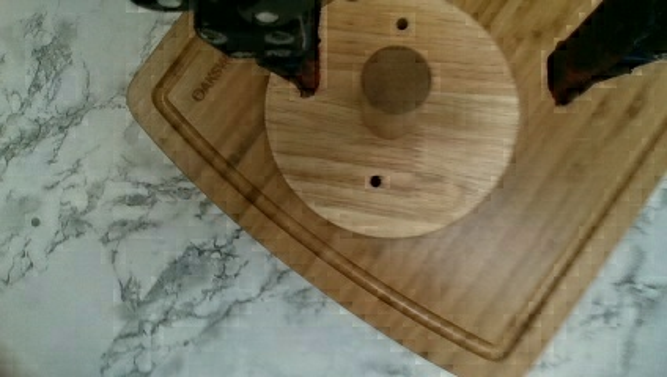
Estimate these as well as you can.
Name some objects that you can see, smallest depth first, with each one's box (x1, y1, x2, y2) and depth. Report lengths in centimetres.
- round wooden lid: [266, 0, 521, 237]; 27.2 cm
- wooden cutting board: [129, 0, 667, 377]; 28.7 cm

